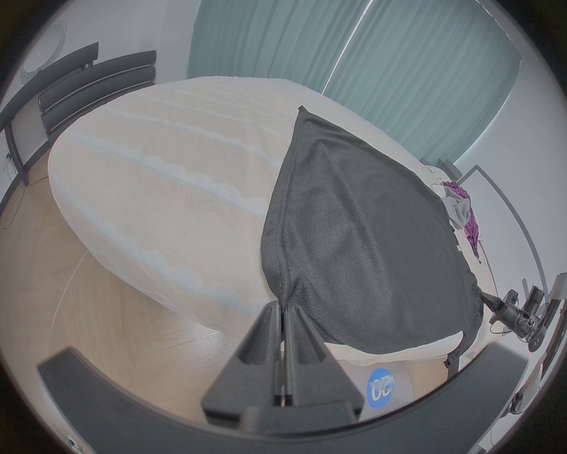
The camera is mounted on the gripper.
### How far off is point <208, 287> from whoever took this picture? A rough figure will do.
around 0.09 metres

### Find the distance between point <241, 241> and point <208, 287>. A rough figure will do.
around 0.04 metres

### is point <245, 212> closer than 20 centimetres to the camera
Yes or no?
yes

